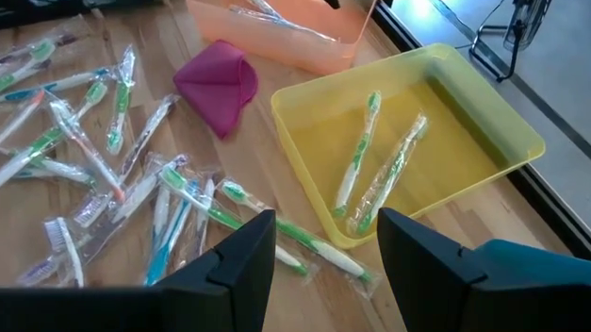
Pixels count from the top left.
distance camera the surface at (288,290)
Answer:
296 millimetres
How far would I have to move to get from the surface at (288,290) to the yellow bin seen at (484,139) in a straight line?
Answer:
302 millimetres
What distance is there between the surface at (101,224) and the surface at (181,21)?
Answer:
339 millimetres
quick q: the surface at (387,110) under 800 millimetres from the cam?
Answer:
yes
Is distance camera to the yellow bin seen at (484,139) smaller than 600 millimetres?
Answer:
yes
